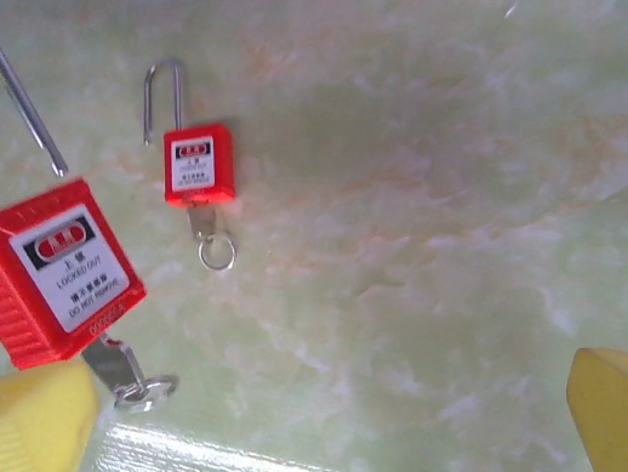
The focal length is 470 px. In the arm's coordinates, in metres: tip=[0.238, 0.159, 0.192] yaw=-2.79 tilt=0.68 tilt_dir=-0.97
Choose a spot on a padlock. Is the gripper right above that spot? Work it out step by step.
Padlock: at (44, 268)
Where the gripper would land: (392, 325)
Error right in the image: about -0.084 m
Error up in the image: about 0.026 m
Image right, in the arm's axes = (cos(yaw), sin(yaw)) = (cos(-2.79), sin(-2.79)) = (-0.939, -0.344)
Image up, in the arm's axes = (-sin(yaw), cos(yaw)) = (0.344, -0.939)
Move = error right * image right + error up * image up = -0.084 * (-0.939, -0.344) + 0.026 * (0.344, -0.939) = (0.088, 0.004) m
Goal = tip + move = (0.238, 0.159) + (0.088, 0.004) = (0.326, 0.163) m
Length of the move = sqrt(0.088^2 + 0.004^2) = 0.088 m
Lined up (within 0.02 m)? 0.088 >= 0.02, so no
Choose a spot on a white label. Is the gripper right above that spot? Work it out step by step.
White label: at (66, 254)
Where the gripper would land: (392, 325)
Error right in the image: about -0.083 m
Error up in the image: about 0.030 m
Image right, in the arm's axes = (cos(yaw), sin(yaw)) = (cos(-2.79), sin(-2.79)) = (-0.939, -0.344)
Image up, in the arm's axes = (-sin(yaw), cos(yaw)) = (0.344, -0.939)
Move = error right * image right + error up * image up = -0.083 * (-0.939, -0.344) + 0.030 * (0.344, -0.939) = (0.088, 0.000) m
Goal = tip + move = (0.238, 0.159) + (0.088, 0.000) = (0.326, 0.159) m
Length of the move = sqrt(0.088^2 + 0.000^2) = 0.088 m
Lined up (within 0.02 m)? 0.088 >= 0.02, so no
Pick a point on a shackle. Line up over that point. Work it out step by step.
Shackle: at (178, 68)
Where the gripper would land: (392, 325)
Error right in the image: about -0.134 m
Error up in the image: about 0.172 m
Image right, in the arm's axes = (cos(yaw), sin(yaw)) = (cos(-2.79), sin(-2.79)) = (-0.939, -0.344)
Image up, in the arm's axes = (-sin(yaw), cos(yaw)) = (0.344, -0.939)
Move = error right * image right + error up * image up = -0.134 * (-0.939, -0.344) + 0.172 * (0.344, -0.939) = (0.185, -0.115) m
Goal = tip + move = (0.238, 0.159) + (0.185, -0.115) = (0.423, 0.044) m
Length of the move = sqrt(0.185^2 + (-0.115)^2) = 0.218 m
Lined up already (within 0.02 m)? 0.218 >= 0.02, so no
